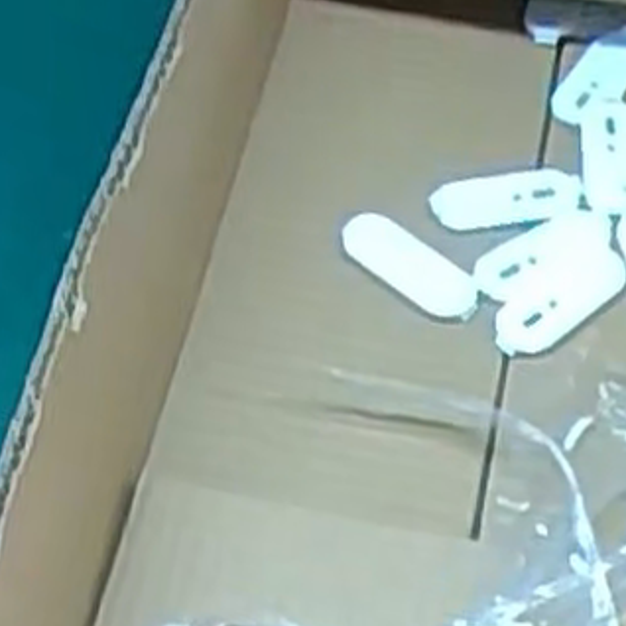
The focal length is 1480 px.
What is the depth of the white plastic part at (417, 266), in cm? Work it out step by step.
Edge pixels: (345, 223), (473, 312)
Physical span: about 5.0 cm
Apparent span = sqrt((473 - 345)^2 + (312 - 223)^2) = 156 px
Depth = focal length * physical span / apparent span = 1480 * 5.0 / 156 = 47.4 cm
